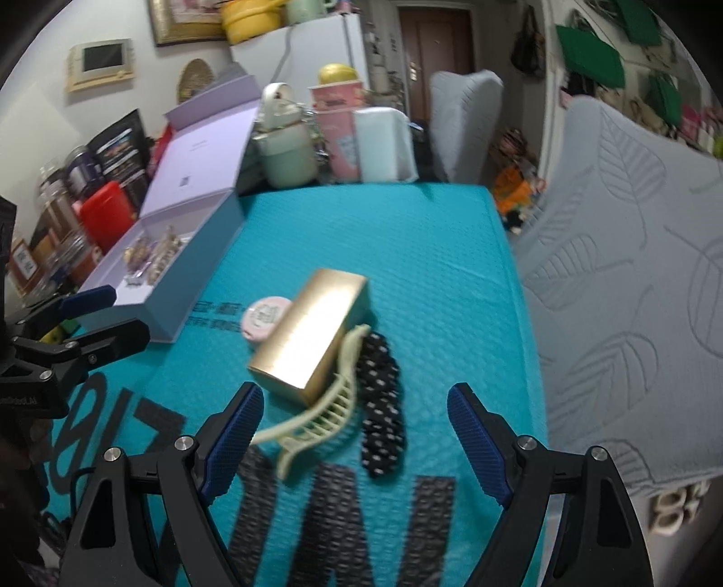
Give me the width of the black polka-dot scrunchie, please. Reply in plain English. The width across the black polka-dot scrunchie works out to 0.023 m.
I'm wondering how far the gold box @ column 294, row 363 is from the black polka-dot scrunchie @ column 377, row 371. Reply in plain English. A string stretched from the black polka-dot scrunchie @ column 377, row 371 to the gold box @ column 294, row 363 would measure 0.051 m.
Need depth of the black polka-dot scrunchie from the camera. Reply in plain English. The image puts the black polka-dot scrunchie at a depth of 0.169 m.
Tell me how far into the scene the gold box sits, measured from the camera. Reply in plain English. In this image, the depth of the gold box is roughly 0.164 m.
